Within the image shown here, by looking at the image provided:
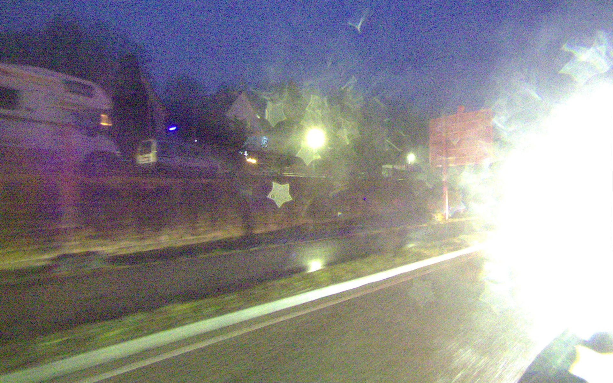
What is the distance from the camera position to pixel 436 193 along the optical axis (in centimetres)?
4291

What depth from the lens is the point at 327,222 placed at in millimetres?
17005

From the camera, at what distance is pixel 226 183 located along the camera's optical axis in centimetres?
1174

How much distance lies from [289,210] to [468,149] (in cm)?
937

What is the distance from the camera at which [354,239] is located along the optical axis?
29.8 ft

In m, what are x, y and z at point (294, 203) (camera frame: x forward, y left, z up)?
(15.35, 0.37, -0.71)

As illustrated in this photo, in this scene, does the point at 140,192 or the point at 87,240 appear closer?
the point at 87,240

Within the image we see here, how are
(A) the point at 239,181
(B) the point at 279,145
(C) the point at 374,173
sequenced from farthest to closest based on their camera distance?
(B) the point at 279,145 → (C) the point at 374,173 → (A) the point at 239,181

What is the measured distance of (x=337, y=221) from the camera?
18062mm

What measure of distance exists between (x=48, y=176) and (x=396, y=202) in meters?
25.8

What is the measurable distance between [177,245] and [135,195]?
75.7 inches

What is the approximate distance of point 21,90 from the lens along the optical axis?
27.9ft

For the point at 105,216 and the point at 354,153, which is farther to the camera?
the point at 354,153

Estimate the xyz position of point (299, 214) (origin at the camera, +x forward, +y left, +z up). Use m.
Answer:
(15.61, 0.11, -1.29)

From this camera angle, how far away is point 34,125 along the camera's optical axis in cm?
873

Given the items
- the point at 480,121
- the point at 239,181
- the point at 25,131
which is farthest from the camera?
the point at 480,121

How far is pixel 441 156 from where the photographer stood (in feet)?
56.2

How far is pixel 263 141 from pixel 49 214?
33.0 meters

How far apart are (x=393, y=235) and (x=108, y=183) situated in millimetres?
8221

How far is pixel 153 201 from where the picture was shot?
9217mm

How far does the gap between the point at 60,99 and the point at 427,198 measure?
1475 inches

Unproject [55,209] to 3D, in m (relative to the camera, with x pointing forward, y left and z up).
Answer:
(7.15, 5.57, -0.46)

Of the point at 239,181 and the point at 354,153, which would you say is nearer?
the point at 239,181
